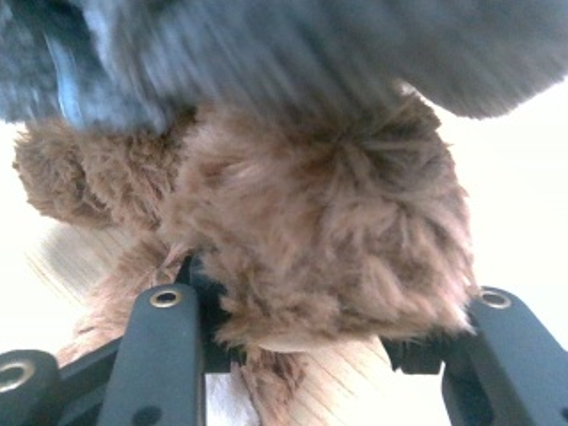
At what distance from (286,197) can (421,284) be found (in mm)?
28

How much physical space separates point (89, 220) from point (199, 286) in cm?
14.3

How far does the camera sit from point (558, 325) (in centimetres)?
14.8

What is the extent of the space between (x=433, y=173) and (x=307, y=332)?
0.038 metres

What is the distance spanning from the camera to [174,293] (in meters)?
0.074

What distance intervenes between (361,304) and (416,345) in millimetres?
15

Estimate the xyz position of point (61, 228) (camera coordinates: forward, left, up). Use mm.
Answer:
(214, 126, -9)

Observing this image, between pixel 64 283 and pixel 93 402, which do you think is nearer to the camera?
pixel 93 402

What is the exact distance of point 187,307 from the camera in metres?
0.070

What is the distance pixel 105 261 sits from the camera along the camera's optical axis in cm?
19.2

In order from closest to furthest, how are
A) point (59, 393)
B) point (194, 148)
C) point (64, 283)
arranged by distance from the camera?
point (59, 393), point (194, 148), point (64, 283)

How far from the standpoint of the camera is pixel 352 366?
0.144 metres

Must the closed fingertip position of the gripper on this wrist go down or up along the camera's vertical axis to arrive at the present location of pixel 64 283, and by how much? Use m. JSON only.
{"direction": "down", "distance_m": 0.028}

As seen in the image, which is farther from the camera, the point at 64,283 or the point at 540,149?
the point at 540,149

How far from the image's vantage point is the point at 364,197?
0.232 feet

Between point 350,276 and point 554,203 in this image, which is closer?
point 350,276

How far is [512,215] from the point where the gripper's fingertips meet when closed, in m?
0.129

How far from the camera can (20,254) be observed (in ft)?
0.662

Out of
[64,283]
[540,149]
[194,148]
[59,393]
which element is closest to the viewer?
[59,393]

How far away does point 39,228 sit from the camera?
8.48 inches

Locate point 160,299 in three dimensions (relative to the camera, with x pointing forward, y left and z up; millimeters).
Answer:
(74, 24, -17)

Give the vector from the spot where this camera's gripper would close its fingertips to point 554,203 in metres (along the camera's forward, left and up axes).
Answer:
(0.078, -0.126, 0.011)

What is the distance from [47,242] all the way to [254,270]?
183 millimetres

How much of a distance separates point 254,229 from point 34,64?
8.5cm

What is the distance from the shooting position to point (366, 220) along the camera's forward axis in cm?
6.9

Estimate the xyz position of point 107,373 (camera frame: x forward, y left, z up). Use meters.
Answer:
(0.064, 0.030, -0.027)

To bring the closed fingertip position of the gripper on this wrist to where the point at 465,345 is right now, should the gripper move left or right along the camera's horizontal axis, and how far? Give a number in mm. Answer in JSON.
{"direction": "right", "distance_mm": 25}
